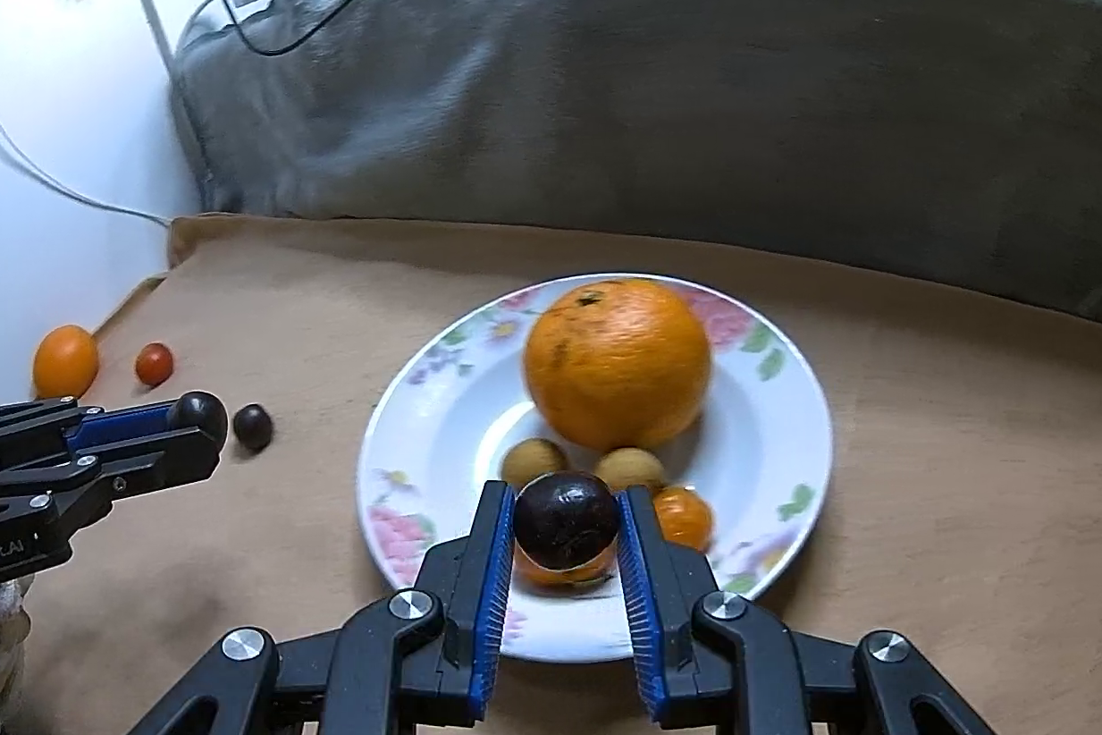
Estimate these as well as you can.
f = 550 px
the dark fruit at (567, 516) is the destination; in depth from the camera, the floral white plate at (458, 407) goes closer
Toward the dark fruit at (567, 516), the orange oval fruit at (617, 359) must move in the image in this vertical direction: down.
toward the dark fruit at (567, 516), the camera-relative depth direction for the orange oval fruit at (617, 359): closer
